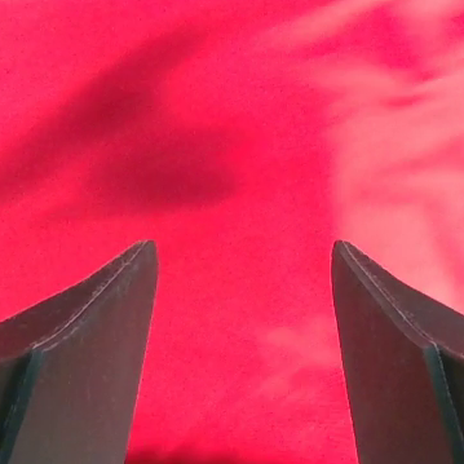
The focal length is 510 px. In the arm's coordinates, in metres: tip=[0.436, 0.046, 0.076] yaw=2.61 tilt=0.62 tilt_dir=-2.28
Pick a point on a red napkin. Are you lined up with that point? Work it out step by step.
Red napkin: pixel (239, 69)
Going straight down, the gripper lands at: (225, 194)
Gap right in the image ≈ 0.005 m
Gap up in the image ≈ 0.051 m
Image right, in the arm's axes = (cos(yaw), sin(yaw)) = (cos(2.61), sin(2.61)) = (-0.862, 0.507)
Image up, in the arm's axes = (-sin(yaw), cos(yaw)) = (-0.507, -0.862)
Move = gap right × image right + gap up × image up = 0.005 × (-0.862, 0.507) + 0.051 × (-0.507, -0.862) = (-0.030, -0.041) m
Target = tip + move = (0.436, 0.046) + (-0.030, -0.041) = (0.406, 0.005) m
Length of the move = √((-0.030)² + (-0.041)²) = 0.051 m
Lined up (within 0.02 m)? 0.051 ≥ 0.02, so no
